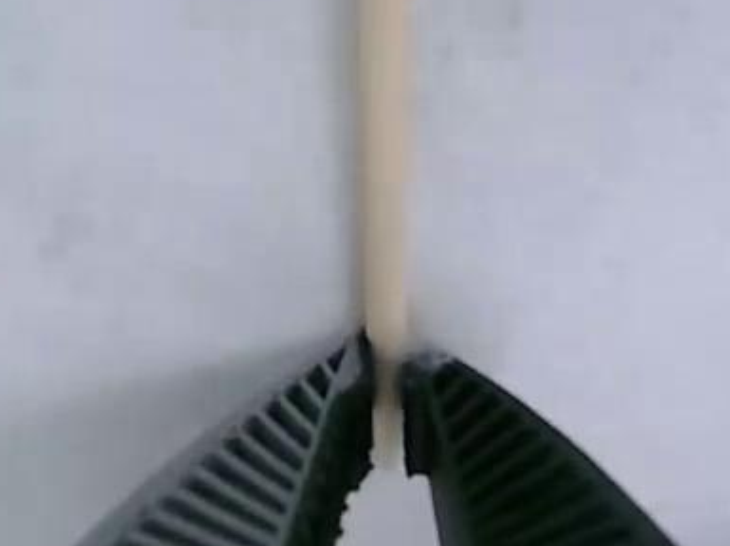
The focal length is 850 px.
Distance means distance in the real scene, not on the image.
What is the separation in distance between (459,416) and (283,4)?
0.189 feet

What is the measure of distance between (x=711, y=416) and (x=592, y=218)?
1.89 inches

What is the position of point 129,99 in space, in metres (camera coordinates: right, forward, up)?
(-0.029, 0.108, 0.022)

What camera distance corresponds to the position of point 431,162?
4.67 inches

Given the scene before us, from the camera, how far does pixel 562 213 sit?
0.413 feet

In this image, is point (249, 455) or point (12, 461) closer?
point (249, 455)

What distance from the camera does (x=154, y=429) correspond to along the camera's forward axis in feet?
0.440

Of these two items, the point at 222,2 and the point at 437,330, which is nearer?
the point at 222,2

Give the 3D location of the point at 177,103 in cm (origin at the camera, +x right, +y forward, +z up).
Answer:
(-2.4, 10.9, 2.1)

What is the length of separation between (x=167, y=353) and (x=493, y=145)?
56mm

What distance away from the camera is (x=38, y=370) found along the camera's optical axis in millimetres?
126

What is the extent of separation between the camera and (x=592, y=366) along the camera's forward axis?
0.142 meters

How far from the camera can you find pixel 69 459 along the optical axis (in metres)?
0.134

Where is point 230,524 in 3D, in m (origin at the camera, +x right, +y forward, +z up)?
(-0.014, 0.097, -0.027)

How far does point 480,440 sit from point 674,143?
5.3 centimetres

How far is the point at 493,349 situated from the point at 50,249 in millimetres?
67

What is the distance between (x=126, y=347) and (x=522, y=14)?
72mm

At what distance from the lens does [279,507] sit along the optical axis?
0.327 ft

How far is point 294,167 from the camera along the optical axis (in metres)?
0.116

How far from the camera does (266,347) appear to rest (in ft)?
0.427
